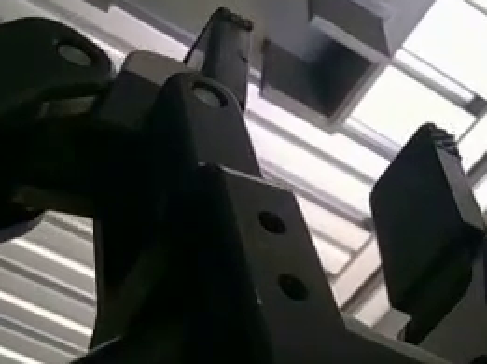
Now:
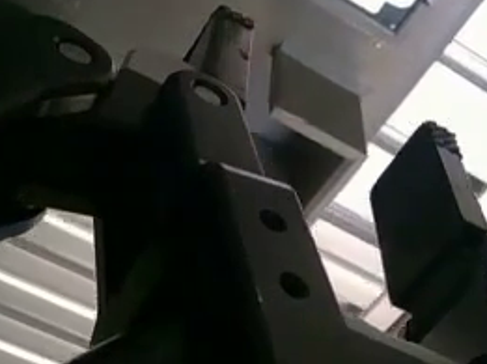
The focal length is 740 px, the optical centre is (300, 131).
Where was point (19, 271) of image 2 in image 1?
hidden
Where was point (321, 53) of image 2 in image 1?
out of view
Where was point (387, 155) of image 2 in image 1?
[403, 76]
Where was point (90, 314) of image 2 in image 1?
hidden
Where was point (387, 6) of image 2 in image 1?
out of view
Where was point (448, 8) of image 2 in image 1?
out of view
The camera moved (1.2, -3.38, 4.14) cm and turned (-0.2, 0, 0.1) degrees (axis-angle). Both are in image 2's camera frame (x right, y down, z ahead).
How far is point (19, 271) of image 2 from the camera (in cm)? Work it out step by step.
Match in image 1: hidden, so can't triangulate
Depth by eye ≈ 30.4 cm
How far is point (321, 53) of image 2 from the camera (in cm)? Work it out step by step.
Match in image 1: out of view, so can't triangulate
Depth by eye ≈ 24.5 cm
